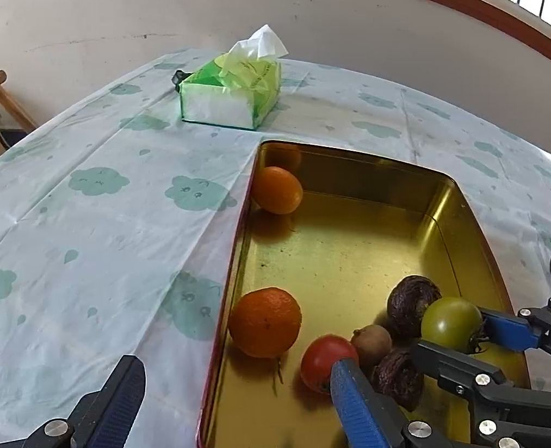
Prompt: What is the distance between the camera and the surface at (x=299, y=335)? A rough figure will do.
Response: 193mm

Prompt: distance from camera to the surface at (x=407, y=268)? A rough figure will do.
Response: 246mm

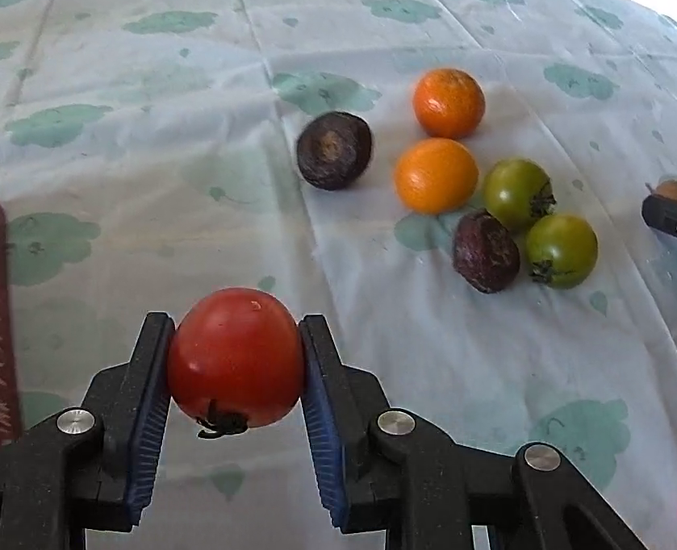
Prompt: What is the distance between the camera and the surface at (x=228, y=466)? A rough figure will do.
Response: 168mm

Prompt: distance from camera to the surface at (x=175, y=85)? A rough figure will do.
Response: 277mm

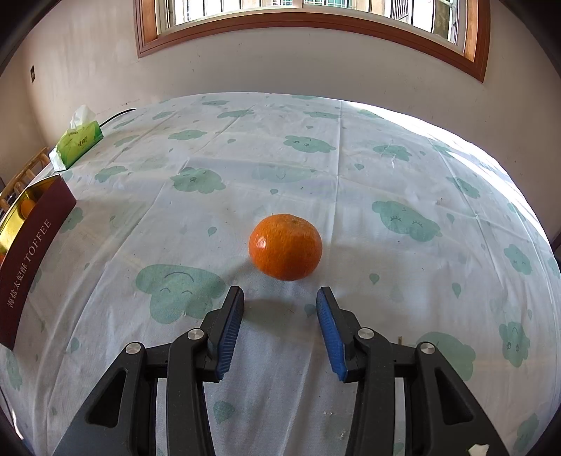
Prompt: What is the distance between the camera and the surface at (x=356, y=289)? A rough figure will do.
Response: 128mm

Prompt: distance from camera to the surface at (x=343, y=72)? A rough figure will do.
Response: 579mm

